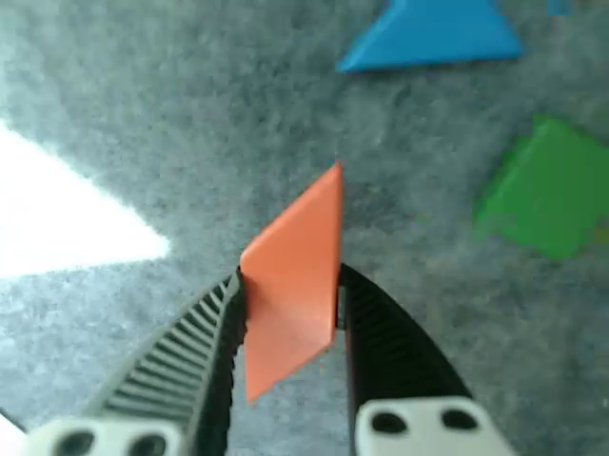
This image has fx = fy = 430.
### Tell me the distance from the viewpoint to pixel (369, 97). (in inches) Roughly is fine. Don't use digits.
Five inches

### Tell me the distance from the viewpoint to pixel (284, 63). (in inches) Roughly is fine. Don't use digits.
Four inches

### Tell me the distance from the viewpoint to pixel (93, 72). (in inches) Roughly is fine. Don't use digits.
Four inches

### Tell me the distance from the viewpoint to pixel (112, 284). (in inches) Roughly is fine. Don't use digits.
Six inches

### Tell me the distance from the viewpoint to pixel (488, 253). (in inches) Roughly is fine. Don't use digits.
Six inches

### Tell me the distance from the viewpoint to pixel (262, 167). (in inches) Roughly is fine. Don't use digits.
Five inches

